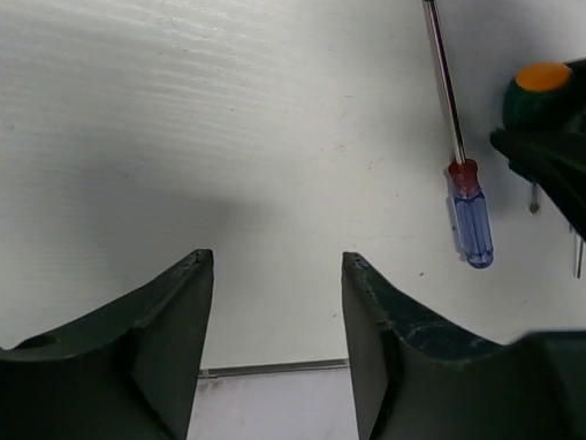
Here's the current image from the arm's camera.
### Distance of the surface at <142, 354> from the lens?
8.3 cm

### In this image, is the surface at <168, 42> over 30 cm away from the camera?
Nope

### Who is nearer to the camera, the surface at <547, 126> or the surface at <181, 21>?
The surface at <181, 21>

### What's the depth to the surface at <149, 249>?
20.9 cm

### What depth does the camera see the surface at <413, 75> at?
21.0 cm

